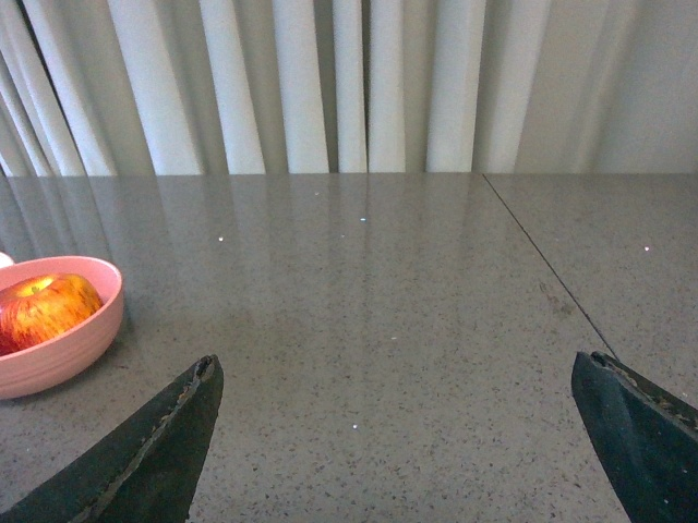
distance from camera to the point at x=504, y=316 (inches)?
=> It's about 14.8 inches away.
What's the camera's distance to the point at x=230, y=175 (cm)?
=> 71.9 centimeters from the camera.
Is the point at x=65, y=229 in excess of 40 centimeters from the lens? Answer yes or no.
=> Yes.
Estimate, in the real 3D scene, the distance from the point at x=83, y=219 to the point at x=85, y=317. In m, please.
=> Approximately 0.331 meters.
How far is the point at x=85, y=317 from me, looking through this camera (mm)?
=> Depth: 318 millimeters.
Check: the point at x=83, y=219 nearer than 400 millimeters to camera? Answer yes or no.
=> No.
